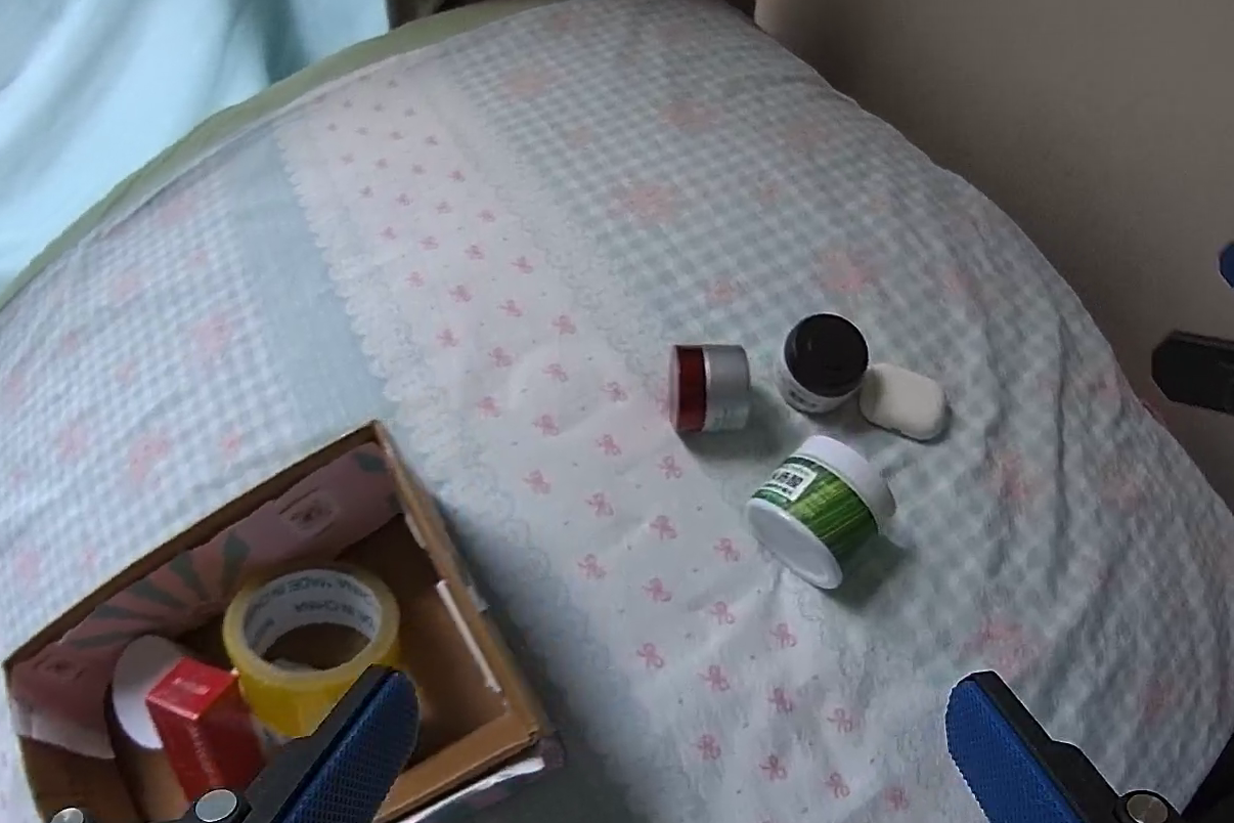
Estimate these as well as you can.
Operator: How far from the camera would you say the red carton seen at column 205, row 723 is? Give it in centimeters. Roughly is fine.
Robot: 22 cm
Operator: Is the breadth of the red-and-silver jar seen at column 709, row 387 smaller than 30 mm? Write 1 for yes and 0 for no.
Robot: 0
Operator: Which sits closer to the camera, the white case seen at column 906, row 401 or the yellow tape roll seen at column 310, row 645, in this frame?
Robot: the yellow tape roll
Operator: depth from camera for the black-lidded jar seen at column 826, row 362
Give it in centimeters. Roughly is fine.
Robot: 36 cm
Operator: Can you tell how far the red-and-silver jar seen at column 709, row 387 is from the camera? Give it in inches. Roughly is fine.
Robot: 14 in
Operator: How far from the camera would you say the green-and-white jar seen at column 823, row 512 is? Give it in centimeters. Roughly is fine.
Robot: 31 cm
